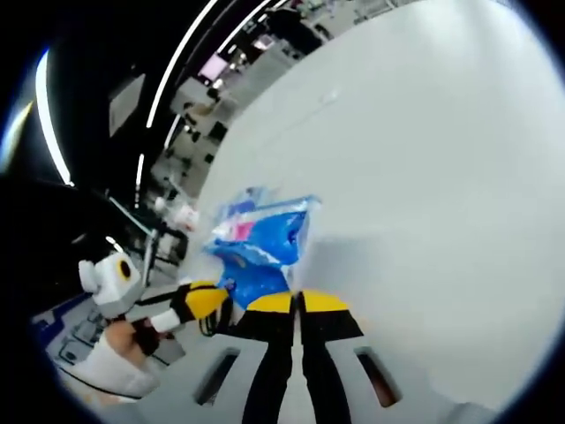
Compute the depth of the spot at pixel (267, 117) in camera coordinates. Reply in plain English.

Close to 0.56 metres.

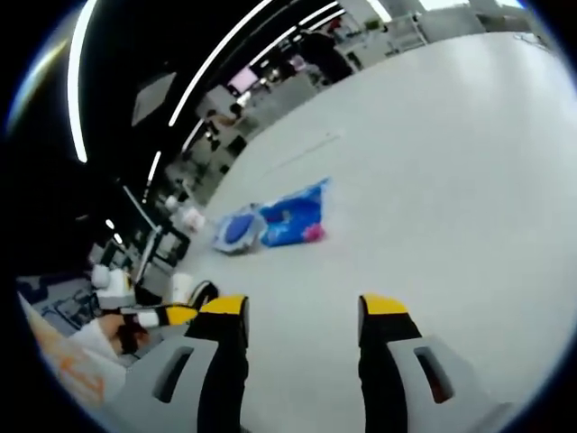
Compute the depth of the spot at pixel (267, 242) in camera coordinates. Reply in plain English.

Close to 0.30 metres.

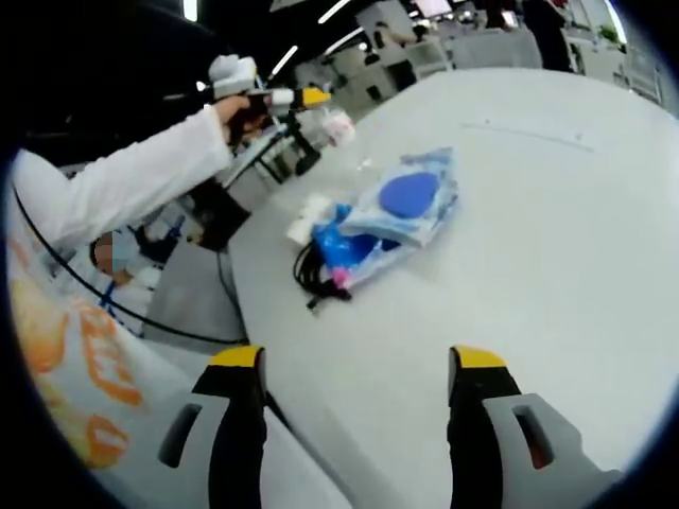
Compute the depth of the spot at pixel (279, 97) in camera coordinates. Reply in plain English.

Close to 0.26 metres.

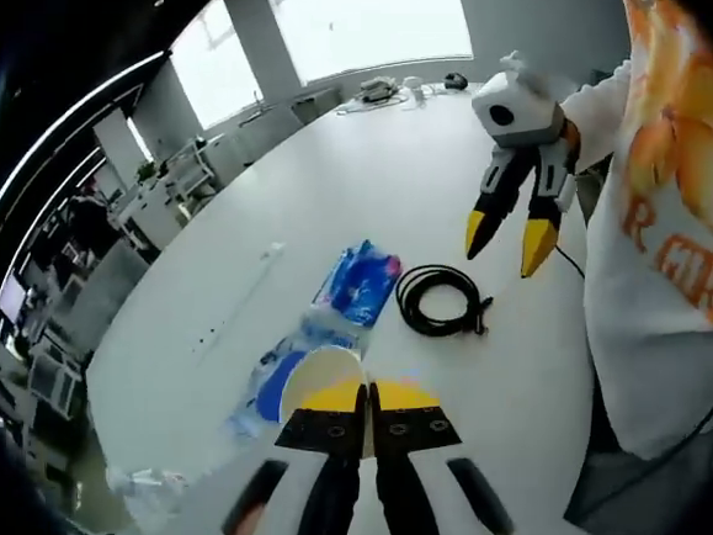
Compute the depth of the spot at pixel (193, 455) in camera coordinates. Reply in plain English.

Close to 0.26 metres.

